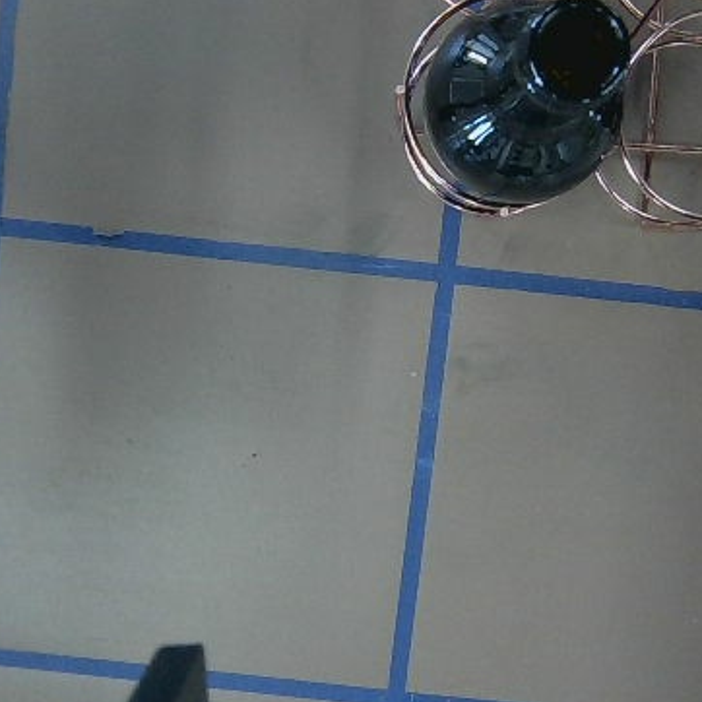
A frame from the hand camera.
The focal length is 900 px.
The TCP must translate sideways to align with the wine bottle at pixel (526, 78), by 1.8cm to the right.
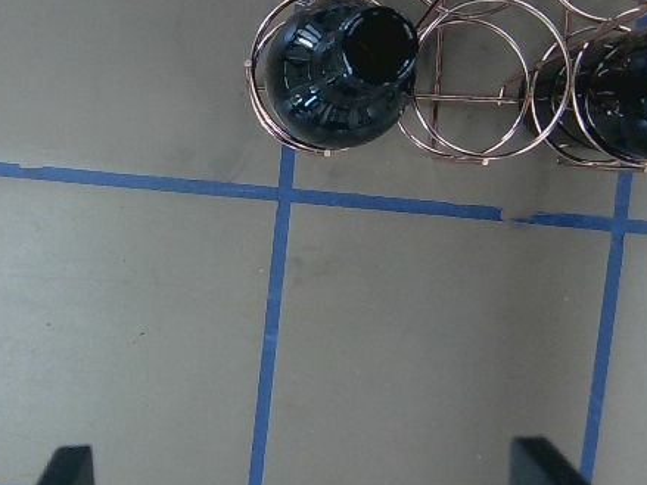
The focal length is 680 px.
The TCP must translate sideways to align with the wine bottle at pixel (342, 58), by 2.0cm to the right.
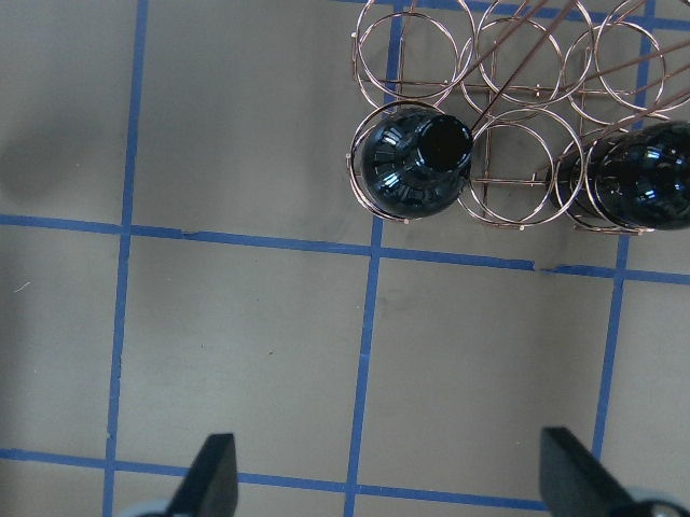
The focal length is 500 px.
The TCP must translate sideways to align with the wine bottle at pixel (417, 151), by 2.0cm to the right.
